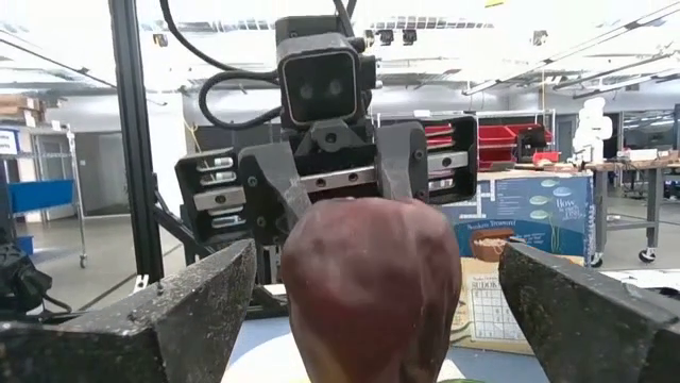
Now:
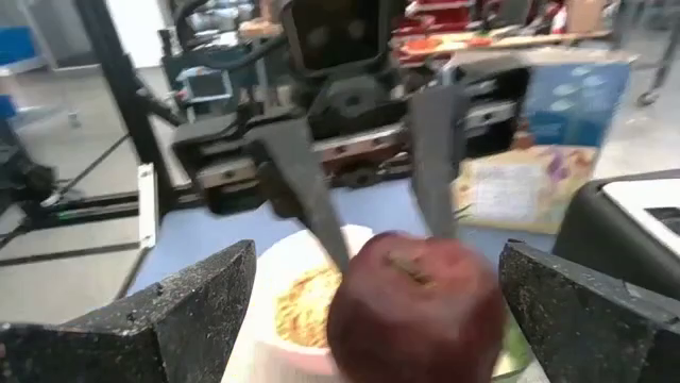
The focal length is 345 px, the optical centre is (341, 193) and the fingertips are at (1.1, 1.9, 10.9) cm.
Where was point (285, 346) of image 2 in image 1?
out of view
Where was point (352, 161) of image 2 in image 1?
[331, 195]
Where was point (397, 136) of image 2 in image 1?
[371, 172]
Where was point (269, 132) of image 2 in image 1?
[258, 149]
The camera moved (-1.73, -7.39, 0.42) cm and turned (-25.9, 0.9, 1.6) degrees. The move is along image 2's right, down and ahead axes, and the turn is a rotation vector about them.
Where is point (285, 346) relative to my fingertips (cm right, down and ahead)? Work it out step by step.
In image 1: out of view, so can't triangulate
Depth ≈ 30.1 cm
Right of the camera = (x − centre x) × depth ÷ focal length = (285 − 341) × 30.1 ÷ 345 = -4.9 cm
Down from the camera = (y − centre y) × depth ÷ focal length = (346 − 193) × 30.1 ÷ 345 = 13.3 cm
Offset = (right, down, depth) − fingertips = (-4.9, 13.3, 30.1) − (1.1, 1.9, 10.9) = (-6.0, 11.4, 19.2) cm
Between the fingers? no
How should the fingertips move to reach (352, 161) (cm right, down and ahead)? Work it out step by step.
In image 1: (331, 195)
Lens distortion: small
With the camera's turn undone = (331, 195) rotated by (25.9, -0.9, -1.6) degrees = (322, 28)
Disparity in y = 28 − 161 = -133 px
Pixels from centre = 28 − 193 = -165 px
Depth = (focal length × move down − pixels from centre × move ahead) ÷ disparity = (345 × (-7.39) − (-165) × 0.42) ÷ (-133) = (-2549.55 − (-69.3)) ÷ (-133) = -2480.25 ÷ (-133) = 18.6 cm
Right of the camera = (x − centre x) × depth ÷ focal length = (352 − 341) × 18.6 ÷ 345 = 0.6 cm
Down from the camera = (y − centre y) × depth ÷ focal length = (161 − 193) × 18.6 ÷ 345 = -1.7 cm
Offset = (right, down, depth) − fingertips = (0.6, -1.7, 18.6) − (1.1, 1.9, 10.9) = (-0.5, -3.6, 7.7) cm
Between the fingers? no
